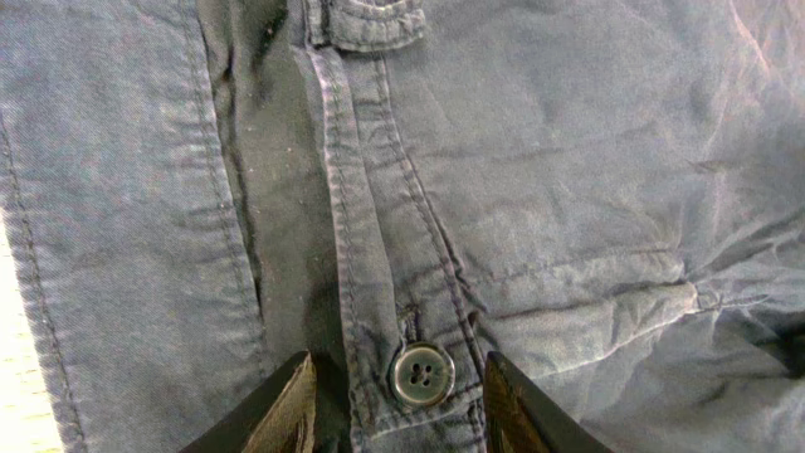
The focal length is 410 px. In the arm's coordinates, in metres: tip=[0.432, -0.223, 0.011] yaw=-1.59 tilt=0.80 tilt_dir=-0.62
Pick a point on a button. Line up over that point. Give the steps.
Button: pixel (421, 375)
Where the gripper would land: (371, 363)
Gap right in the image ≈ 0.014 m
Gap up in the image ≈ -0.004 m
Image right, in the arm's axes = (cos(yaw), sin(yaw)) = (cos(-1.59), sin(-1.59)) = (-0.019, -1.000)
Image up, in the arm's axes = (-sin(yaw), cos(yaw)) = (1.000, -0.019)
Move = gap right × image right + gap up × image up = 0.014 × (-0.019, -1.000) + (-0.004) × (1.000, -0.019) = (-0.004, -0.014) m
New position = tip + move = (0.432, -0.223) + (-0.004, -0.014) = (0.428, -0.237) m
Length of the move = √((-0.004)² + (-0.014)²) = 0.015 m
Lined up before moving (within 0.02 m)? 0.015 < 0.02, so yes
